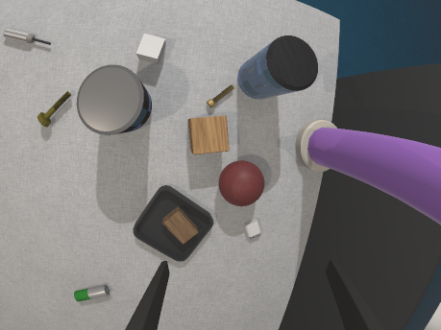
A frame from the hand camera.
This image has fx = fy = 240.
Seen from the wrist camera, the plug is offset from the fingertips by 3.0 centimetres right.
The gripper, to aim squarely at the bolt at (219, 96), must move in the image up.
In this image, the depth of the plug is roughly 39.0 centimetres.
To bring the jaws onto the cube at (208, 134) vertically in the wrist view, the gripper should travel 1.1 centimetres up.
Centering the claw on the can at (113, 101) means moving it 12.5 centimetres left and 6.7 centimetres up.
